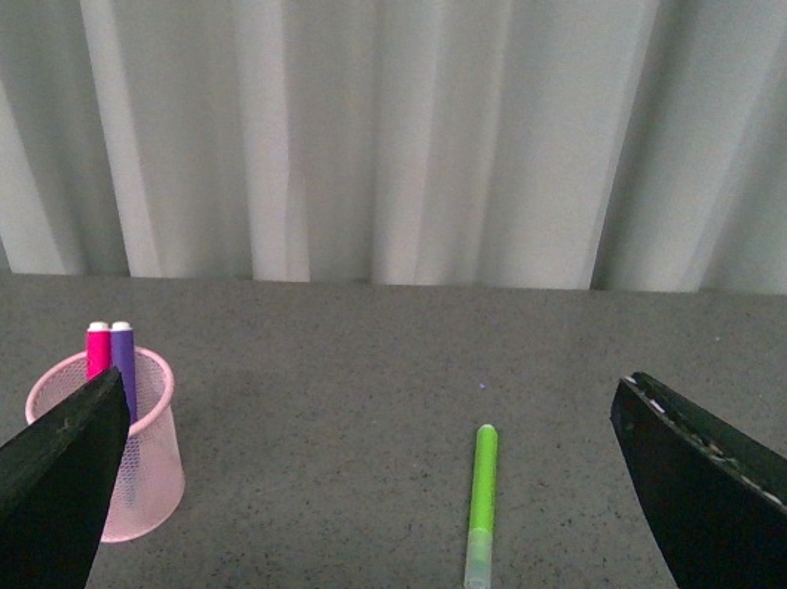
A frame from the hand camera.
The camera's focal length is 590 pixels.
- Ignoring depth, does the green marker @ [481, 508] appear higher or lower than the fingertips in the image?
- lower
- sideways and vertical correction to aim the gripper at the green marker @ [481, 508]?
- right by 10.4 centimetres and down by 27.1 centimetres
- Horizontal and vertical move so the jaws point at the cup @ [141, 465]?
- left by 11.1 centimetres and down by 21.8 centimetres
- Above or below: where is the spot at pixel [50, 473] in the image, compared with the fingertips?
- below
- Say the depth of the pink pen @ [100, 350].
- about 37.9 centimetres
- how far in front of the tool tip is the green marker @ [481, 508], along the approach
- about 17.9 centimetres
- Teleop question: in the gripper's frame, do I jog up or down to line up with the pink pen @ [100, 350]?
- down
